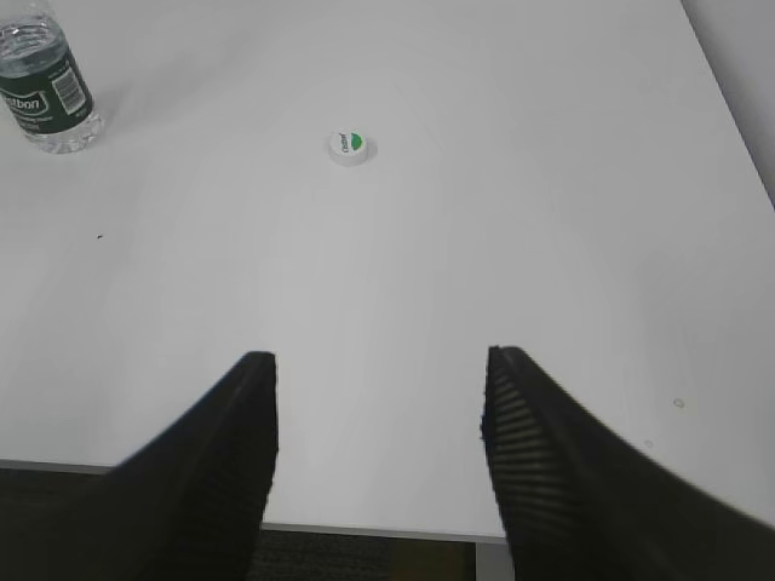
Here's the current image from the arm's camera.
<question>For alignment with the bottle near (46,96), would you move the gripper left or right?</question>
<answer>left</answer>
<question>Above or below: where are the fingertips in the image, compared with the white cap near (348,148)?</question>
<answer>below</answer>
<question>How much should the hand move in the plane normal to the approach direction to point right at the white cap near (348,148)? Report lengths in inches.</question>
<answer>0.9 to the left; 1.6 down</answer>
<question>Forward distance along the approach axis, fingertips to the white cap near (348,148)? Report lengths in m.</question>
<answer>0.397</answer>
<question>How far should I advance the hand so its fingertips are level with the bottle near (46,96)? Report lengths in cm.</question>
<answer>34.8</answer>
